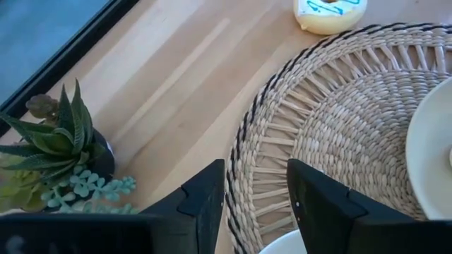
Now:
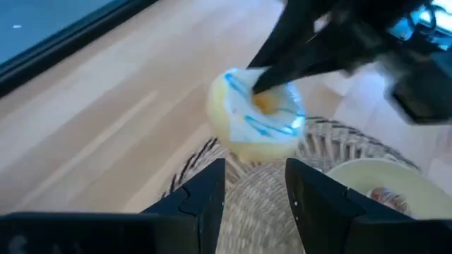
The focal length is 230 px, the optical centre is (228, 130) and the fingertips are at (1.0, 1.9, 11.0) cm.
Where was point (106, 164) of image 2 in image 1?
[192, 87]
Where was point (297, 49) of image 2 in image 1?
out of view
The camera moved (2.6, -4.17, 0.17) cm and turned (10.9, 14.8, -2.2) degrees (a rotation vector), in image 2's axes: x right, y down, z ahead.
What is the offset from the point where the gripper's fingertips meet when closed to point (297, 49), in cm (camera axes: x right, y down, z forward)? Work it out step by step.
Match in image 1: out of view, so can't triangulate
Depth ≈ 15.9 cm
Right of the camera = (x − centre x) × depth / focal length = (297 − 228) × 15.9 / 230 = 4.8 cm
Down from the camera = (y − centre y) × depth / focal length = (49 − 130) × 15.9 / 230 = -5.6 cm
Offset = (right, down, depth) − fingertips = (4.8, -5.6, 15.9) − (1.0, 1.9, 11.0) = (3.8, -7.5, 4.9) cm
Between the fingers? no
